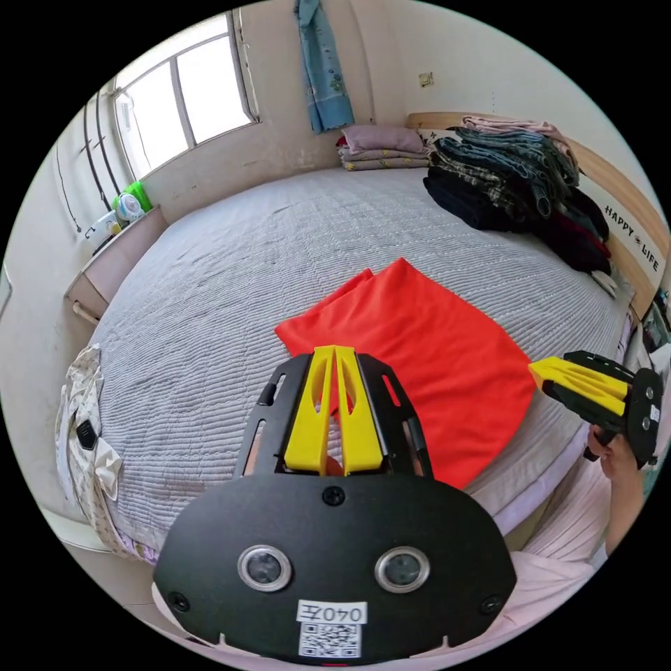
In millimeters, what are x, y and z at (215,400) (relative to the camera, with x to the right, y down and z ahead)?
(-173, 81, 236)

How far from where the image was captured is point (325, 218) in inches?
22.21

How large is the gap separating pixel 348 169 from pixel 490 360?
5.182ft

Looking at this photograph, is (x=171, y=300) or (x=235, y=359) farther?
(x=171, y=300)

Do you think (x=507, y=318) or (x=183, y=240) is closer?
(x=507, y=318)

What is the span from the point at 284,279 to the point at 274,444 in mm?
368

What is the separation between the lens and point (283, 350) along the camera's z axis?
27.2 centimetres

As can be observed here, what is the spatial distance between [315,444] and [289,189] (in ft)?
4.38

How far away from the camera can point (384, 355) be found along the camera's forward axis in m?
0.23

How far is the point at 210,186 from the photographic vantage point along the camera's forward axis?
1175 millimetres

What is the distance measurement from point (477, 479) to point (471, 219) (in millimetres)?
664

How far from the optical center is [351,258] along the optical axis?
400 mm

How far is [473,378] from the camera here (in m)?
0.19

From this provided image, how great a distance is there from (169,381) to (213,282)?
27.8cm

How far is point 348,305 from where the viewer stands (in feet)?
0.93

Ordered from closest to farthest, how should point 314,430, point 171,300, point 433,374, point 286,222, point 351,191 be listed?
1. point 314,430
2. point 433,374
3. point 171,300
4. point 286,222
5. point 351,191

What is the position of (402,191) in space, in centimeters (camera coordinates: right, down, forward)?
(27.9, -66.7, 69.7)

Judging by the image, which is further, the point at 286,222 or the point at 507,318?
the point at 286,222

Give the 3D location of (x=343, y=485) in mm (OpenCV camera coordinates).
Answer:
(1, 41, 48)

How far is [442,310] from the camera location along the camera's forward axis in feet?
0.82

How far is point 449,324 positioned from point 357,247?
0.968 ft

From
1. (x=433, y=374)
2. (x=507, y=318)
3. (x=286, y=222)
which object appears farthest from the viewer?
(x=286, y=222)

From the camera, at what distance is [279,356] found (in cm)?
26.7
